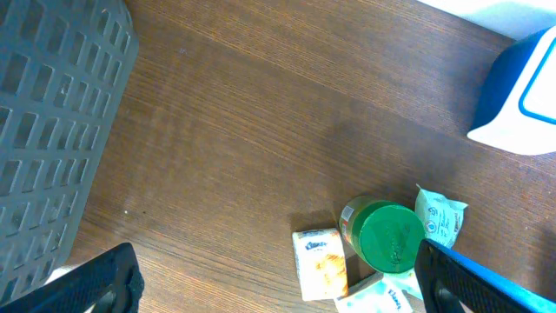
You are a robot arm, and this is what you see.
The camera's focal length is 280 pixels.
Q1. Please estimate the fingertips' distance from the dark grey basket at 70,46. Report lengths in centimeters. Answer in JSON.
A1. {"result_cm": 24.7}

